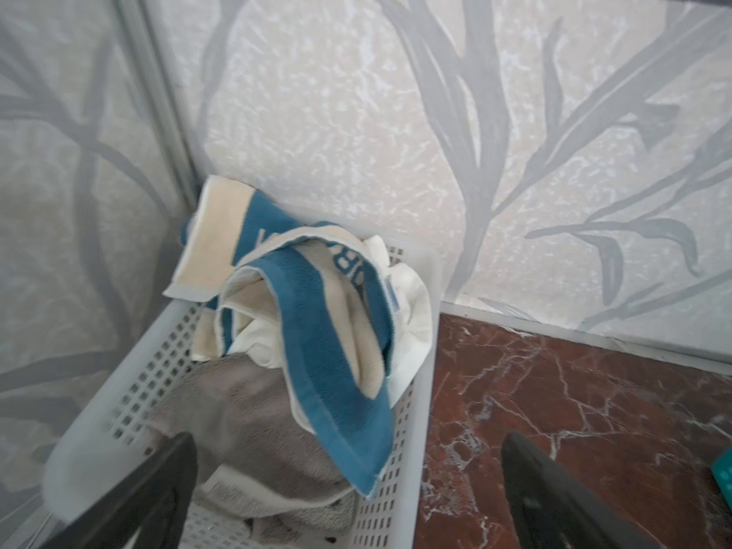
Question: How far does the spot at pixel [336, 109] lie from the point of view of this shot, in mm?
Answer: around 336 millimeters

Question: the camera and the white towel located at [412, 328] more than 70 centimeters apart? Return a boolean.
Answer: false

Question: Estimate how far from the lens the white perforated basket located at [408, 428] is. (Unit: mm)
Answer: around 259 millimeters

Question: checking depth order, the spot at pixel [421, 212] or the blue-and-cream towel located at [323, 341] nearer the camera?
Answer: the blue-and-cream towel located at [323, 341]

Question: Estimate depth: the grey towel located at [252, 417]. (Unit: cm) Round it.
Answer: around 29 centimeters

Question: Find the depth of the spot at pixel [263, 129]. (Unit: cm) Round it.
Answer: around 36 centimeters

